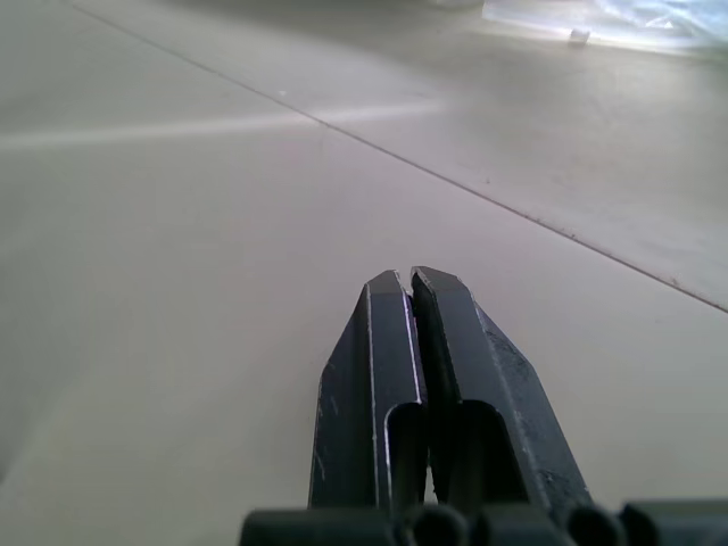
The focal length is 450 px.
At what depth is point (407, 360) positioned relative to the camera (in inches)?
2.60

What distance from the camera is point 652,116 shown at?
0.24 m

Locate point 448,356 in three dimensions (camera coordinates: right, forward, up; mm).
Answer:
(12, 65, -13)

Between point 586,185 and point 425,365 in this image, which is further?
point 586,185

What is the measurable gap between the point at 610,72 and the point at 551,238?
0.554 feet

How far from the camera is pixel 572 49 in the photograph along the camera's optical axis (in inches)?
11.74

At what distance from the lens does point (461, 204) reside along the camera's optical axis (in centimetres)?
19.5

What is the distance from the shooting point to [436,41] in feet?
1.03

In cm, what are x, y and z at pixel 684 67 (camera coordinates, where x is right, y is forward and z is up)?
(20.1, 27.6, 12.7)

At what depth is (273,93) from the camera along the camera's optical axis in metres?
0.27

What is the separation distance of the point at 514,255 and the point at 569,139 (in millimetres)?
94

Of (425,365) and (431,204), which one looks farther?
(431,204)

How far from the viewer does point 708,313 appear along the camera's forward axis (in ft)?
0.49

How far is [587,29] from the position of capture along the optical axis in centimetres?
31.6

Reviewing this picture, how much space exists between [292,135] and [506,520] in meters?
0.22

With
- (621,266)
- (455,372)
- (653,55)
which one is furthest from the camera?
(653,55)

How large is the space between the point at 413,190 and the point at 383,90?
0.10 meters

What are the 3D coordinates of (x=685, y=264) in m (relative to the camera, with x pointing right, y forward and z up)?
(0.120, 0.164, 0.002)

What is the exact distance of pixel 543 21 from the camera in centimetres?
32.9

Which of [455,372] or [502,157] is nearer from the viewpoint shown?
[455,372]

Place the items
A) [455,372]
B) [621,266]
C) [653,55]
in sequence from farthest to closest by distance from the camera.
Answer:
[653,55]
[621,266]
[455,372]

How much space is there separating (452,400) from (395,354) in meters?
0.01
